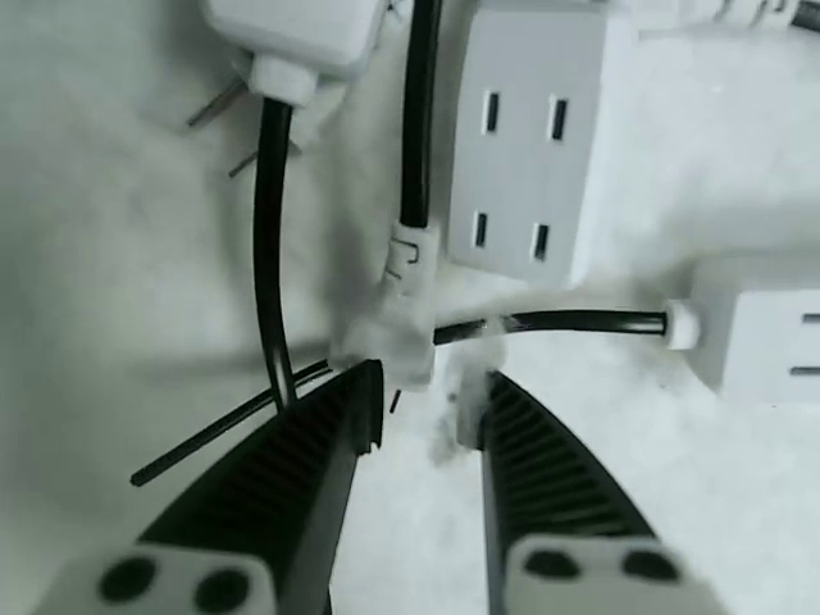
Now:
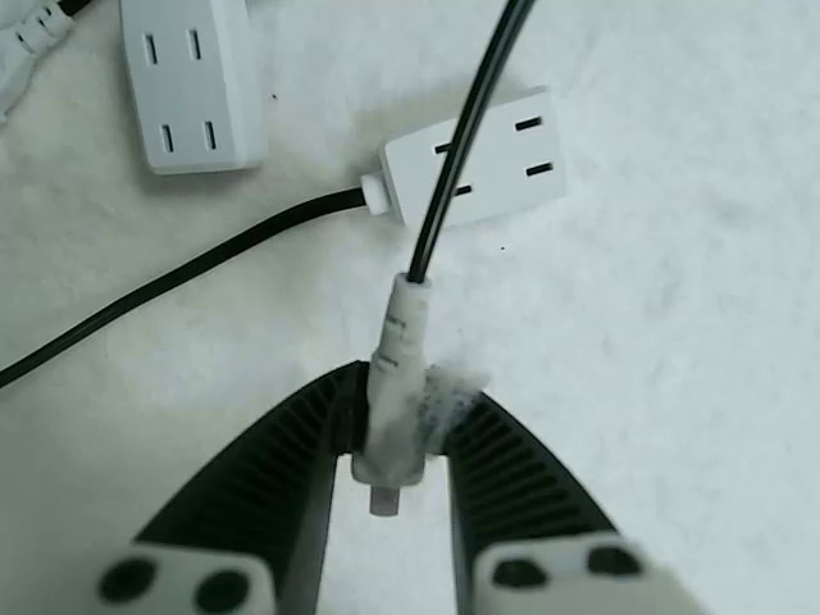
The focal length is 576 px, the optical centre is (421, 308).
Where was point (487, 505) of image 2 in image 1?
on the gripper
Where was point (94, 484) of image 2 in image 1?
hidden
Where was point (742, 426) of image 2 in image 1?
out of view
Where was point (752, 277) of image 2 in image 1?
out of view
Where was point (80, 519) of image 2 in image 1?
hidden
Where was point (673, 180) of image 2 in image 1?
out of view
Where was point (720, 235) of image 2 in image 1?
out of view
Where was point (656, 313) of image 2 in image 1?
out of view
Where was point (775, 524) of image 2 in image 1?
out of view
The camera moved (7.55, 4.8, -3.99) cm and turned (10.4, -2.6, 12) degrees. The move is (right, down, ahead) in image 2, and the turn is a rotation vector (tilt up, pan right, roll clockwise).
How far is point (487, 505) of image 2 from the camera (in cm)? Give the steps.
Match in image 1: it moves with the camera, so can't triangulate
Depth ≈ 9.4 cm
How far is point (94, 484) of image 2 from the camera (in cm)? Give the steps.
Match in image 1: hidden, so can't triangulate
Depth ≈ 19.1 cm
